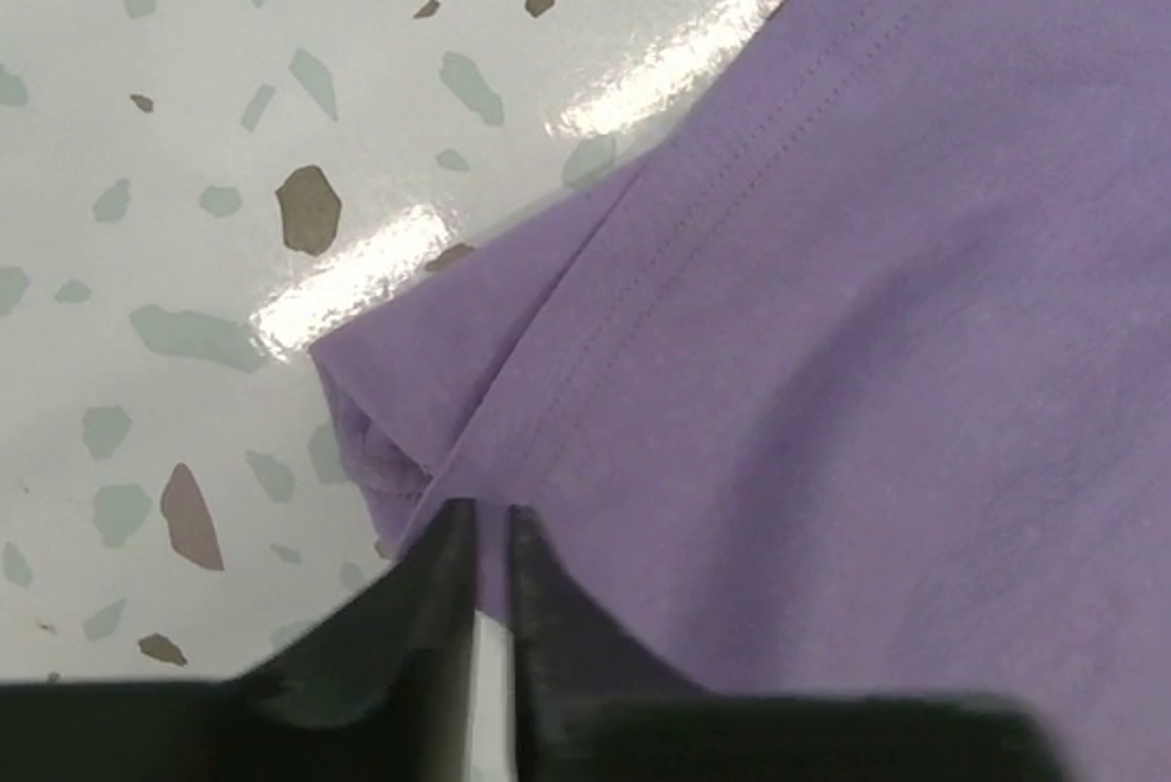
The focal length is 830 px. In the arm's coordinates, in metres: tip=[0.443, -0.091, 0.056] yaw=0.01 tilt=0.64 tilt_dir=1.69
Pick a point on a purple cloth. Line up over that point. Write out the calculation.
Purple cloth: pixel (837, 388)
Spot straight below the gripper: (507, 470)
Error right in the picture ≈ 0.068 m
Error up in the picture ≈ 0.017 m
Picture right, in the arm's axes = (cos(yaw), sin(yaw)) = (cos(0.01), sin(0.01)) = (1.000, 0.010)
Picture up, in the arm's axes = (-sin(yaw), cos(yaw)) = (-0.010, 1.000)
Move = error right × picture right + error up × picture up = 0.068 × (1.000, 0.010) + 0.017 × (-0.010, 1.000) = (0.068, 0.018) m
Goal = tip + move = (0.443, -0.091) + (0.068, 0.018) = (0.511, -0.073) m
Length of the move = √(0.068² + 0.018²) = 0.070 m
Lined up to begin with (within 0.02 m)? 0.070 ≥ 0.02, so no
